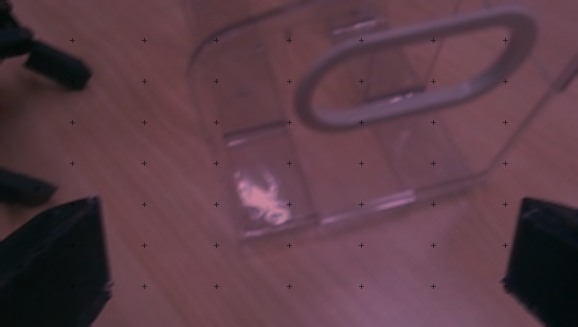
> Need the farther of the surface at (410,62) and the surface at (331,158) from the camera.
My answer is the surface at (410,62).
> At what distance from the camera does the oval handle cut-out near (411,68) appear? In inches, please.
Close to 11.6 inches.
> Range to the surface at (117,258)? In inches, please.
Looks like 8.9 inches.
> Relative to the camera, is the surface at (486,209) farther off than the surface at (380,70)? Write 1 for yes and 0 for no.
0
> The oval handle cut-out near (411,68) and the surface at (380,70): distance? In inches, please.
Approximately 0.9 inches.
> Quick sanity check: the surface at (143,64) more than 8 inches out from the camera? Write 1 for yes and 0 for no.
1
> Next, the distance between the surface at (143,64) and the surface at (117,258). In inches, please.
6.1 inches or so.
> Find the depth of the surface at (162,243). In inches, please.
Depth: 9.1 inches.
